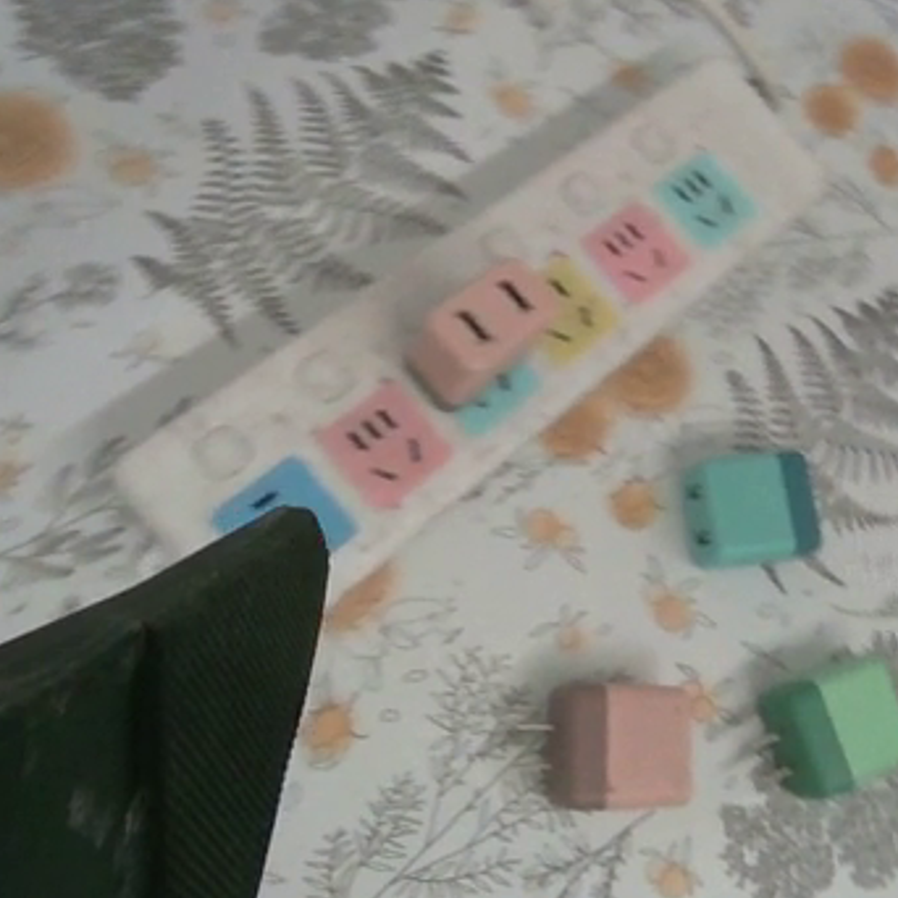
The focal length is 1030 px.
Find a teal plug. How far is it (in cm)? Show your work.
Pixel: (749, 505)
Endpoints: (686, 519), (813, 498)
Size in pixels = √((813 − 686)² + (519 − 498)²) = 129 px
Actual size ≈ 5.0 cm
Depth = focal length × actual size / size in pixels = 1030 × 5.0 / 129 = 39.9 cm
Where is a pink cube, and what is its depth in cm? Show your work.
Pixel: (492, 321)
Endpoints: (420, 383), (542, 279)
Size in pixels = √((542 − 420)² + (383 − 279)²) = 160 px
Actual size ≈ 5.4 cm
Depth = focal length × actual size / size in pixels = 1030 × 5.4 / 160 = 34.8 cm
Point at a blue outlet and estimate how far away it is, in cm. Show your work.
Pixel: (702, 192)
Endpoints: (678, 171), (732, 231)
Size in pixels = √((732 − 678)² + (231 − 171)²) = 81 px
Actual size ≈ 3.3 cm
Depth = focal length × actual size / size in pixels = 1030 × 3.3 / 81 = 42.0 cm
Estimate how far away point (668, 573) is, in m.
0.401
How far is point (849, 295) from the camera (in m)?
0.470
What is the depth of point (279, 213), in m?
0.393
